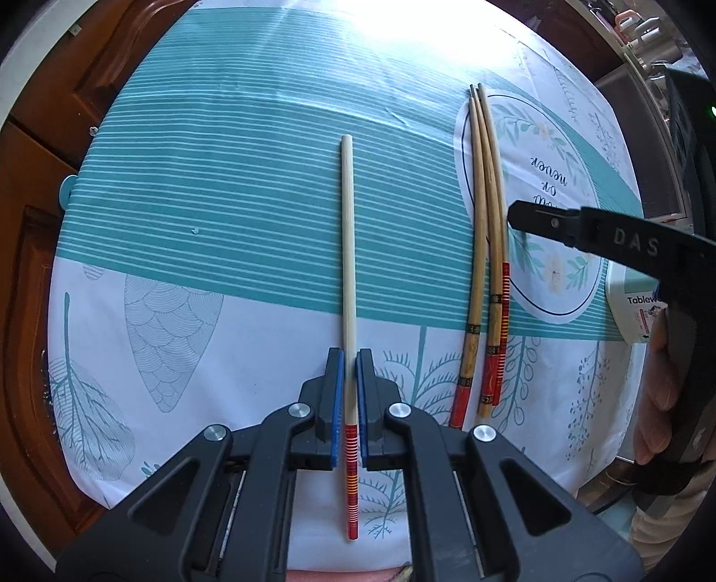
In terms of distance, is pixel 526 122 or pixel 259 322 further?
pixel 526 122

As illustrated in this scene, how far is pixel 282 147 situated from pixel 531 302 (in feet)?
0.58

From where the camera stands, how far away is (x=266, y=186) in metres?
0.12

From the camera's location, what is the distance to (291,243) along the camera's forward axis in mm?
123

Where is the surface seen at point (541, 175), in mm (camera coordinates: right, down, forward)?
(148, -83, 165)

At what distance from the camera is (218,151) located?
0.387ft

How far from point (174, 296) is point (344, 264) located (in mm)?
83

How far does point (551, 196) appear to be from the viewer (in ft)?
0.54

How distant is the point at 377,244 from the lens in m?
0.13

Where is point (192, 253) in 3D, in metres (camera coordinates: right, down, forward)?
(-0.075, -0.013, 0.113)

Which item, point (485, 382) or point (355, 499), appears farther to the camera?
point (485, 382)

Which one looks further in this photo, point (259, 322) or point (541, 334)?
point (541, 334)

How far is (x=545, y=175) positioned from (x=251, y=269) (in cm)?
22.0

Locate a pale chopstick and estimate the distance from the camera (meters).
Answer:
(348, 250), 0.125 meters

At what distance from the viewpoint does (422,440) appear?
0.07 m

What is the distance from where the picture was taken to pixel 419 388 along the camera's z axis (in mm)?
132

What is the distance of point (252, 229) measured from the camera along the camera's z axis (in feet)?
0.39

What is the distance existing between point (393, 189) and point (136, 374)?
0.17 meters
